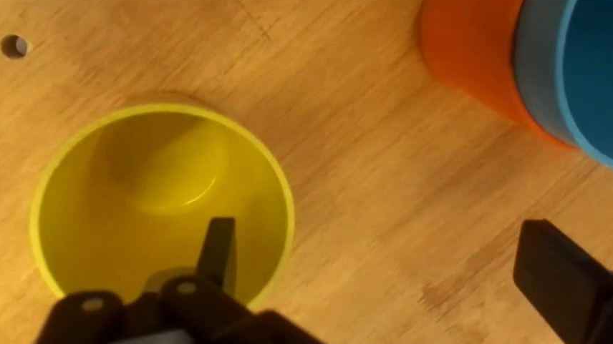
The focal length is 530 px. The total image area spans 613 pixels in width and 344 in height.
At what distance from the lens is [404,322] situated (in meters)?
0.294

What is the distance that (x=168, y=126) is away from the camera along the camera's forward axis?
0.227 metres

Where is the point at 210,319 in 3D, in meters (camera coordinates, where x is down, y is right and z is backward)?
(0.029, -0.019, -0.103)

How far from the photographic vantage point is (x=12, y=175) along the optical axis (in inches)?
8.54

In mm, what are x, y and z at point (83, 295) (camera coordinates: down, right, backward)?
(25, -46, -105)

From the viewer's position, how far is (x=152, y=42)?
0.707 feet

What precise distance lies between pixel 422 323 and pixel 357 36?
0.163 meters

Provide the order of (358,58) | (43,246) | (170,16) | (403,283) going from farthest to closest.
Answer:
(403,283), (358,58), (170,16), (43,246)

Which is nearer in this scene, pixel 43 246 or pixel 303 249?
pixel 43 246

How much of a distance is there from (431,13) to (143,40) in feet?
0.400

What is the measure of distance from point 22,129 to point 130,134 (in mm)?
44

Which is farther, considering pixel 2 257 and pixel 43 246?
pixel 2 257

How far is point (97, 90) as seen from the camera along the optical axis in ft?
0.708

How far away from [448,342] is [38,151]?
0.785ft

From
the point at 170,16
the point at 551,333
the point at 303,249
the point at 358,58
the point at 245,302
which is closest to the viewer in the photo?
the point at 245,302

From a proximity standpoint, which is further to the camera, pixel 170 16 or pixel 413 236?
pixel 413 236

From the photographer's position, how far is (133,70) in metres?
0.217

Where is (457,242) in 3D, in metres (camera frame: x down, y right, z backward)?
(0.038, 0.081, -0.286)

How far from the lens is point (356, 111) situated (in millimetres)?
248

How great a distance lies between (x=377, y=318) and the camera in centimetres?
28.9

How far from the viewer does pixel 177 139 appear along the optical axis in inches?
9.05

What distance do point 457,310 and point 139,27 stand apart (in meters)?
0.223

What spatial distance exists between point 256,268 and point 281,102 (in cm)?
8.8
